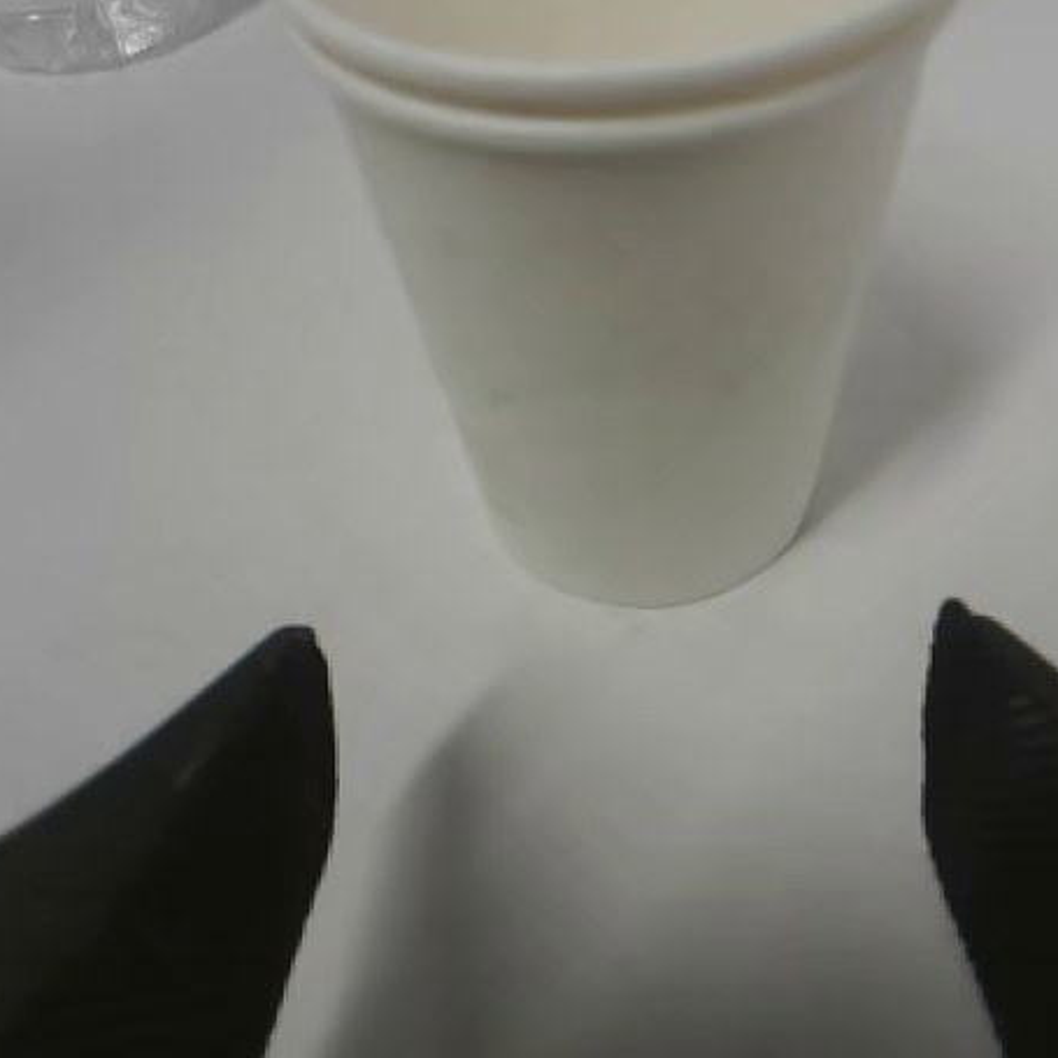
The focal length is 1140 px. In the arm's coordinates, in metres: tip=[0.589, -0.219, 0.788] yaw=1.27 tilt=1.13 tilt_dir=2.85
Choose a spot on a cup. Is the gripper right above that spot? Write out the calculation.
Cup: at (642, 384)
Going straight down, the gripper lands at: (630, 806)
Offset right in the image ~ 0.002 m
Offset up in the image ~ 0.029 m
Image right, in the arm's axes = (cos(yaw), sin(yaw)) = (cos(1.27), sin(1.27)) = (0.296, 0.955)
Image up, in the arm's axes = (-sin(yaw), cos(yaw)) = (-0.955, 0.296)
Move = offset right * image right + offset up * image up = 0.002 * (0.296, 0.955) + 0.029 * (-0.955, 0.296) = (-0.027, 0.010) m
New position = tip + move = (0.589, -0.219) + (-0.027, 0.010) = (0.562, -0.209) m
Distance to move = sqrt((-0.027)**2 + 0.010**2) = 0.029 m
Lined up (within 0.02 m)? 0.029 >= 0.02, so no
